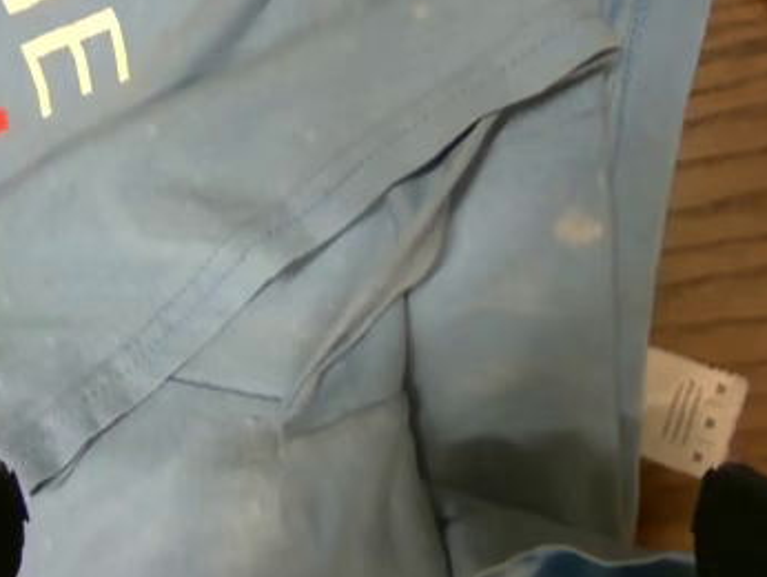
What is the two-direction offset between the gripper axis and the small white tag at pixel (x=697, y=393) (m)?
right by 0.082 / down by 0.036

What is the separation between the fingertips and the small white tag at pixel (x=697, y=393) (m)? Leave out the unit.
0.114

